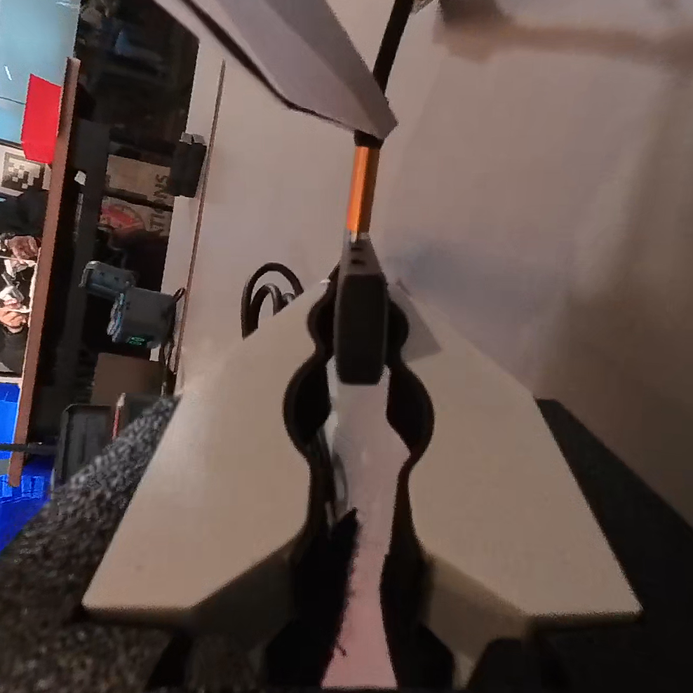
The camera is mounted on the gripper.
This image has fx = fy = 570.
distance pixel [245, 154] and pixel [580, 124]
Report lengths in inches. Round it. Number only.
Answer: 13
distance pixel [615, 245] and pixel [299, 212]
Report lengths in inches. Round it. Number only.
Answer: 8
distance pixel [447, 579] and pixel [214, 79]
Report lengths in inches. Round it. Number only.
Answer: 24
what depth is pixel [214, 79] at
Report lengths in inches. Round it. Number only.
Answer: 22
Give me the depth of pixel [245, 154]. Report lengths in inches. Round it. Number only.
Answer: 17
